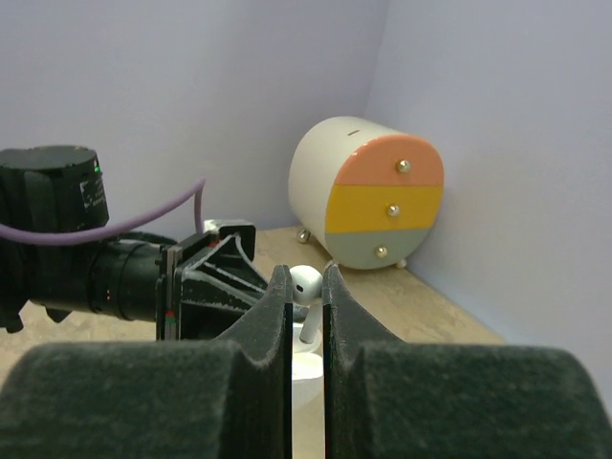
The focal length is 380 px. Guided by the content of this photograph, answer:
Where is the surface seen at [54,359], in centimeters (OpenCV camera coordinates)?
(-2.4, 1.1, 3.4)

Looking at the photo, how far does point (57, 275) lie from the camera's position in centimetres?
26.0

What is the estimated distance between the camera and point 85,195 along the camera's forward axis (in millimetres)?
245

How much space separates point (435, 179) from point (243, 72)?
38.4 cm

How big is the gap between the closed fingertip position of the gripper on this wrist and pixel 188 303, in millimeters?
117

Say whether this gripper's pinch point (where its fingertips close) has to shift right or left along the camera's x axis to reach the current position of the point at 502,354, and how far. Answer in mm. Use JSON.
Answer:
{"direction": "right", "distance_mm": 19}

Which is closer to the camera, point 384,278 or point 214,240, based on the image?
point 214,240

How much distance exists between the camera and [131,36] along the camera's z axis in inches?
21.81

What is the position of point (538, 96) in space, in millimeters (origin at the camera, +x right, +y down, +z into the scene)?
(318, -195, 521)

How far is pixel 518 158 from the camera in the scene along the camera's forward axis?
0.555 m

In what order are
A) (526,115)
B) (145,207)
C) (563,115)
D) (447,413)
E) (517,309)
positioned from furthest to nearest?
(145,207), (517,309), (526,115), (563,115), (447,413)

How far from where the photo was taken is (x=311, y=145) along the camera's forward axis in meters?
0.653

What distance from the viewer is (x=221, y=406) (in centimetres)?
3.2

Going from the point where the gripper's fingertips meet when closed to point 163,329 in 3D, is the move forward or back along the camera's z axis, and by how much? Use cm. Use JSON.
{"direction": "forward", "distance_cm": 9.1}

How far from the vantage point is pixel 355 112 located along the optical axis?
2.685 ft

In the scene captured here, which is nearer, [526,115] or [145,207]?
[526,115]

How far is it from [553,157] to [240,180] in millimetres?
531

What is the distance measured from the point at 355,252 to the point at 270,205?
10.05 inches

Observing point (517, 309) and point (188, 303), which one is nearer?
point (188, 303)

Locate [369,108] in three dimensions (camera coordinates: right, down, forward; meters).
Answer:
(0.125, -0.274, 0.816)

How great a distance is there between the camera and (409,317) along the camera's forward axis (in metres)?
0.595

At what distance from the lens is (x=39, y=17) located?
1.621 ft

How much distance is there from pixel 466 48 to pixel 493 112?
0.122m

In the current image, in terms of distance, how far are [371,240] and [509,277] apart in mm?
223

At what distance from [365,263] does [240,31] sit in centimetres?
44.9

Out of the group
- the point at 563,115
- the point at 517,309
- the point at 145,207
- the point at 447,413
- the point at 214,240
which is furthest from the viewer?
the point at 145,207

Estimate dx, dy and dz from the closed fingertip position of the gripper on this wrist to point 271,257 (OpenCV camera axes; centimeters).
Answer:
(-7.4, 2.7, 54.2)
